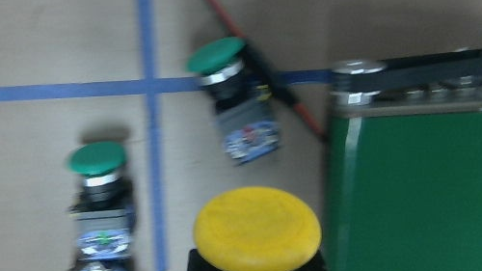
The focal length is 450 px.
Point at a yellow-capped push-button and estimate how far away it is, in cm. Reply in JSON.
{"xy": [255, 231], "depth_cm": 13.7}
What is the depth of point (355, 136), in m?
0.245
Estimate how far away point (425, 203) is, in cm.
26.1
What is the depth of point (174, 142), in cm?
31.6
